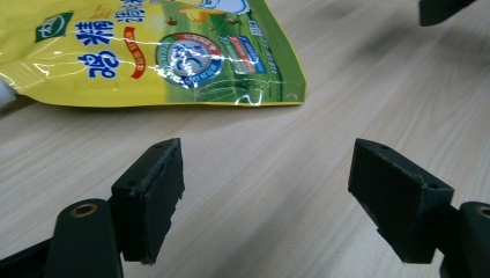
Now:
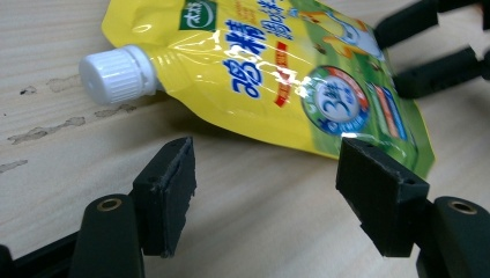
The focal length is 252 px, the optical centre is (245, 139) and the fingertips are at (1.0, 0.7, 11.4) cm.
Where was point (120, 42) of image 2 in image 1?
out of view
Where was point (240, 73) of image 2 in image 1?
[98, 62]
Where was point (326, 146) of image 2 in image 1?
[181, 97]
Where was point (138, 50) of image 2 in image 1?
out of view
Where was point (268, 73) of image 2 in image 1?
[120, 55]
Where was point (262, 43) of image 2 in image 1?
[110, 32]
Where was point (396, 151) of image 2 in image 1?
[257, 84]
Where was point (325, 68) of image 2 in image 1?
[173, 36]
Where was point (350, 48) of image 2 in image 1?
[207, 11]
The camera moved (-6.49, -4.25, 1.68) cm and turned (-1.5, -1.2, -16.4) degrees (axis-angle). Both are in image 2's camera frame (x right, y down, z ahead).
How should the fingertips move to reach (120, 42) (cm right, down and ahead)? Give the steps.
Same point in image 1: out of view, so can't triangulate
Depth by eye ≈ 12.5 cm
Right of the camera = (x - centre x) × depth / focal length = (120 - 245) × 12.5 / 252 = -6.2 cm
Down from the camera = (y - centre y) × depth / focal length = (42 - 139) × 12.5 / 252 = -4.8 cm
From the fingertips = (right, down, depth) - fingertips = (-6.2, -4.8, 12.5) - (1.0, 0.7, 11.4) = (-7.2, -5.5, 1.1) cm
Would closing now pinch that exact spot? no
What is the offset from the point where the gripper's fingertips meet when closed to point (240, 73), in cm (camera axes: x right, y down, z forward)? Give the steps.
Same point in image 1: (98, 62)
Lens distortion: small
Without the rotation = (98, 62) rotated by (1.5, 1.2, 16.4) degrees = (132, 18)
Shift in x = 132 - 240 = -108 px
Pixels from centre = 132 - 245 = -113 px
Depth = (focal length × move right - pixels from centre × move ahead) / shift = (252 × (-6.49) - (-113) × 1.68) / (-108) = (-1635.48 - (-189.84)) / (-108) = -1445.64 / (-108) = 13.4 cm
Right of the camera = (x - centre x) × depth / focal length = (240 - 245) × 13.4 / 252 = -0.3 cm
Down from the camera = (y - centre y) × depth / focal length = (73 - 139) × 13.4 / 252 = -3.5 cm
From the fingertips = (right, down, depth) - fingertips = (-0.3, -3.5, 13.4) - (1.0, 0.7, 11.4) = (-1.3, -4.2, 2.0) cm
Would closing now pinch that exact spot? no
